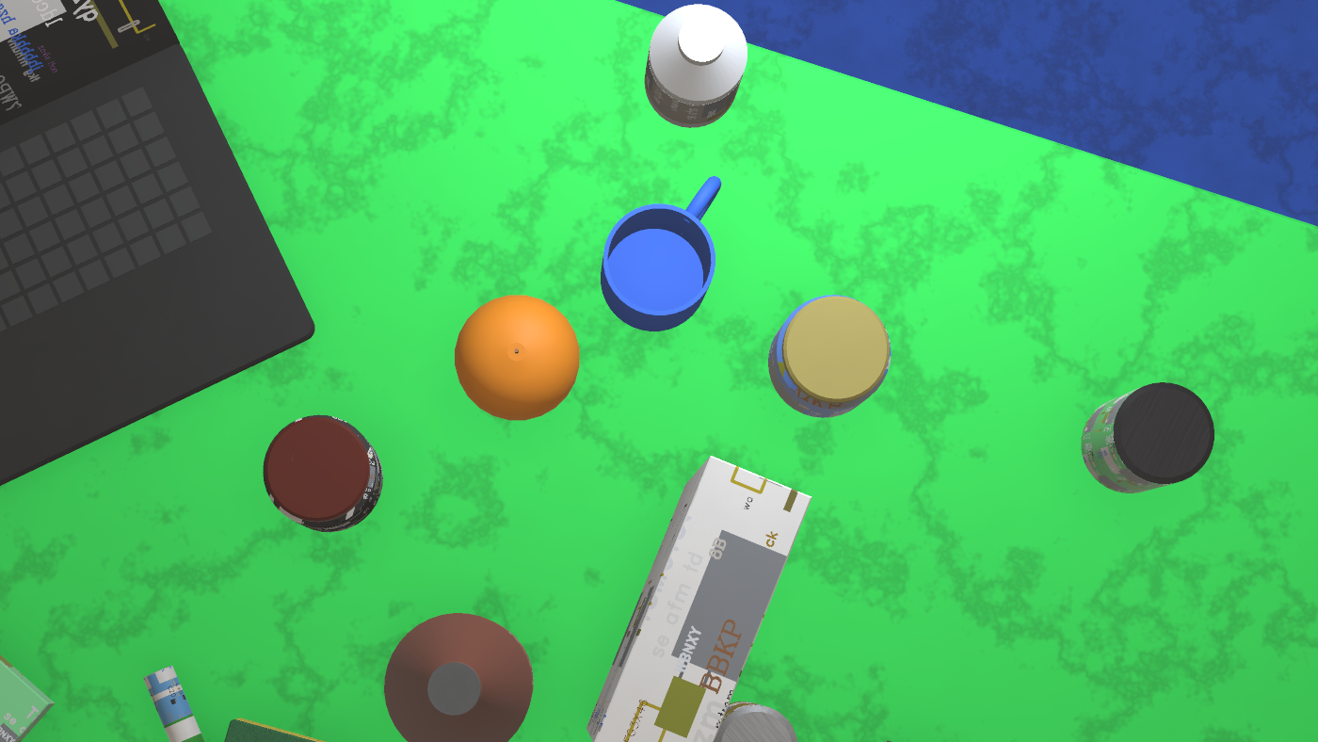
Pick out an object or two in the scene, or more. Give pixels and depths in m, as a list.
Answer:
- bottle [458,681]: 1.658 m

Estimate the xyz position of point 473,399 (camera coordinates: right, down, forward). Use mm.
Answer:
(-124, 19, 1939)

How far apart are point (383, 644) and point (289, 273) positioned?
0.26 meters

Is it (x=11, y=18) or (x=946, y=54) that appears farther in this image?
(x=946, y=54)

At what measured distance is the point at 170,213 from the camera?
1.98m

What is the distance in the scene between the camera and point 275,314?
1.97 m

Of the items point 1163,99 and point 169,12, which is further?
point 1163,99

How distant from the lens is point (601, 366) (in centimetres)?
199.0

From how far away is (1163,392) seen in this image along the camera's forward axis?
1.88 m

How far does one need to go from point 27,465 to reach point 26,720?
171 millimetres

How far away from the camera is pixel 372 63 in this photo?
200.4cm

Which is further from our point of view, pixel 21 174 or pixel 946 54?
pixel 946 54

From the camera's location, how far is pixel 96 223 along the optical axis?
6.473 feet

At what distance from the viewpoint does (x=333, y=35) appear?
6.577 ft

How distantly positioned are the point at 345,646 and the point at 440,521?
0.346 feet

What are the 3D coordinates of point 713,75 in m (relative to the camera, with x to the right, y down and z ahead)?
(0.035, -0.192, 1.894)

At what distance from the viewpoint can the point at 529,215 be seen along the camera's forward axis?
2.00 meters

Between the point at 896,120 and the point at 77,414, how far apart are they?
59.4cm
